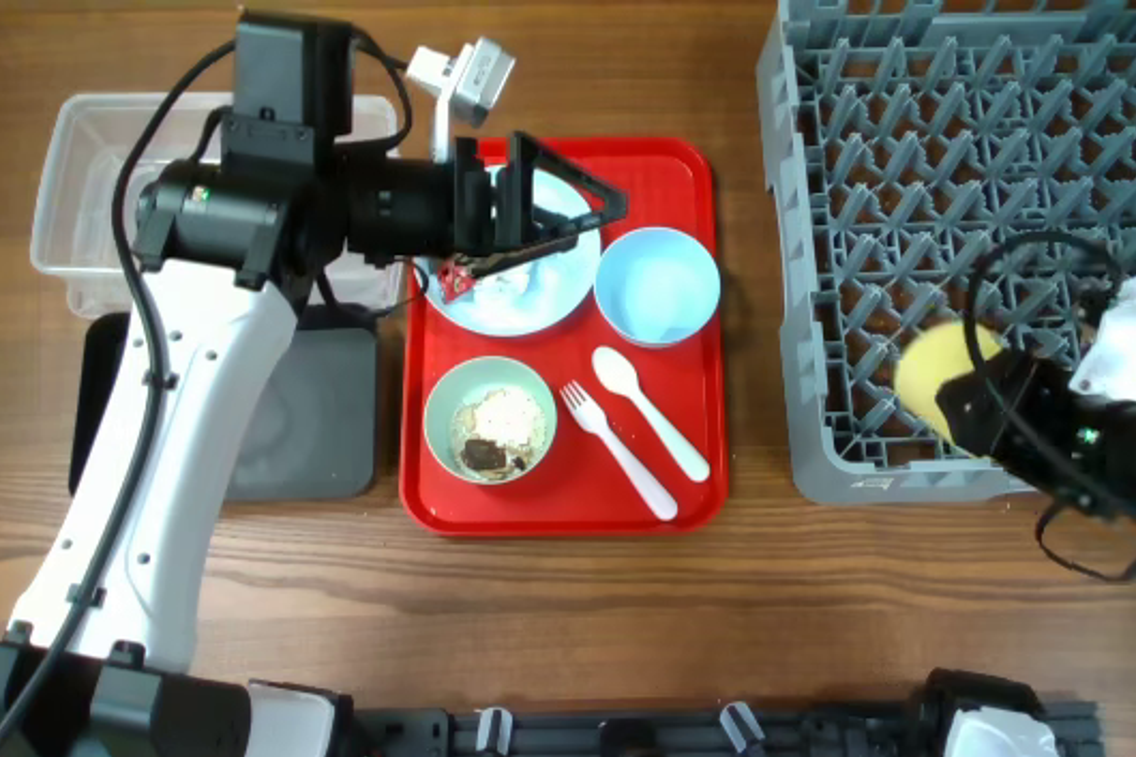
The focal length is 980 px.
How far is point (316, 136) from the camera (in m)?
0.501
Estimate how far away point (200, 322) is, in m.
0.440
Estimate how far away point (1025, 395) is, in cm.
56.3
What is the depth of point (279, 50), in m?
0.487
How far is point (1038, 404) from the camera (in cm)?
56.5
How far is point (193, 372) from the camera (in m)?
0.434
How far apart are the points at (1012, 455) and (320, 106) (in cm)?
43.3
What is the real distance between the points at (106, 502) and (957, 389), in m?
0.507
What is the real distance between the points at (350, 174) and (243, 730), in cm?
29.3
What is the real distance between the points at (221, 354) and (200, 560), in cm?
9.3
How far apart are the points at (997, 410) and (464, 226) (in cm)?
33.2
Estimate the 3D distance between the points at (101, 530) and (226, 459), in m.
0.063
